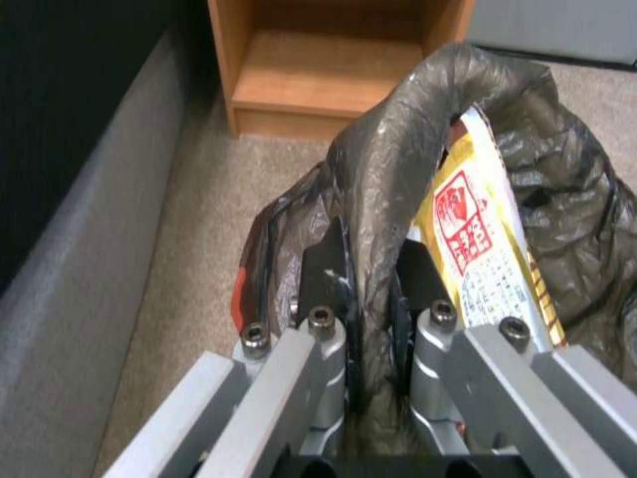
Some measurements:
Give me the range from the camera to pixel (508, 302).
a. 10.0 cm
b. 16.1 cm
Answer:
b
what is distance of pixel (46, 236) to the camera
a. 10.9 cm
b. 30.1 cm
c. 6.5 cm
d. 18.1 cm
Answer:
b
For this image, determine the depth of pixel (403, 411).
a. 10.6 cm
b. 6.4 cm
Answer:
a
Which object, pixel (49, 131) or pixel (606, 427), has more distance to the camera?
a. pixel (49, 131)
b. pixel (606, 427)
Answer:
a
